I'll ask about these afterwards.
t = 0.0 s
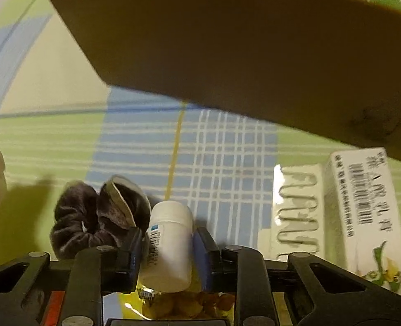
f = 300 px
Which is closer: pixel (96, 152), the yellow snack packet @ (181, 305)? the yellow snack packet @ (181, 305)
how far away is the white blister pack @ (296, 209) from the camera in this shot 15.4 cm
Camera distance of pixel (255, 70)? 18.2 cm
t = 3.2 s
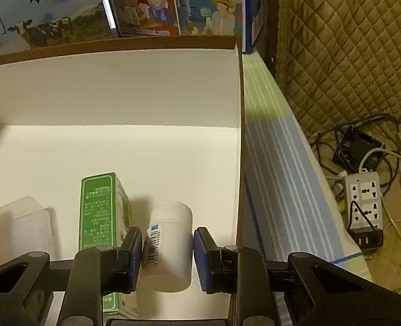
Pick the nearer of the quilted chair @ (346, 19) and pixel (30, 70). pixel (30, 70)
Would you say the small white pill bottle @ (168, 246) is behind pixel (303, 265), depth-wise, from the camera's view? yep
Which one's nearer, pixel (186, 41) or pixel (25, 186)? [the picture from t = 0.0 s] pixel (186, 41)
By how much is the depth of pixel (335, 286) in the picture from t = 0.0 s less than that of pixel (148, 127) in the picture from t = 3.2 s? 27.6 cm
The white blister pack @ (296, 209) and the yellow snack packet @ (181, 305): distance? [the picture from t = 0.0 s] 8.3 cm
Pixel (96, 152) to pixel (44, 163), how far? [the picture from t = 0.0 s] 5.4 cm
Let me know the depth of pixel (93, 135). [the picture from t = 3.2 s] 35.2 cm
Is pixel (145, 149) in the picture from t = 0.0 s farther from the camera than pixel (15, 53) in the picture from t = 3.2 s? nope
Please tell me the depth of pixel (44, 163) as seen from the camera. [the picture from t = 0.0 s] 25.0 cm
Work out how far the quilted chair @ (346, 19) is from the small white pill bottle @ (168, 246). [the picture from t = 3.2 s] 55.5 cm
